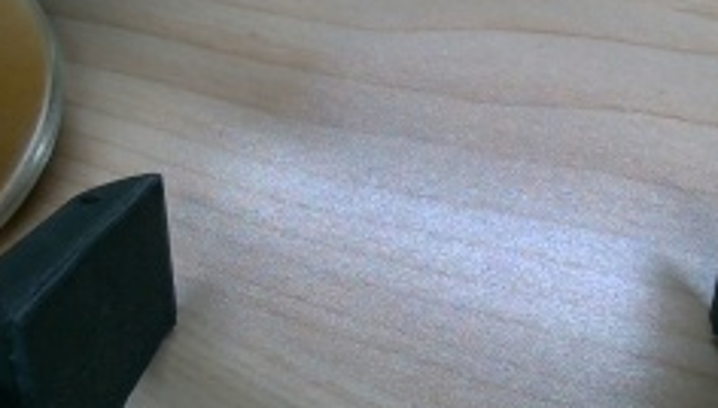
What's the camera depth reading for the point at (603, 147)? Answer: 6.0cm.
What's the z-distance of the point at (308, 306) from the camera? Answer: 5.5cm.
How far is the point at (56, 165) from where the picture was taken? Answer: 6.1cm.
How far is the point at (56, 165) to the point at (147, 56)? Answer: 1.4cm.
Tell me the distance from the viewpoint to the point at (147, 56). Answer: 6.6cm.
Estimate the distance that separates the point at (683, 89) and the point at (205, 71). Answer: 4.7cm.
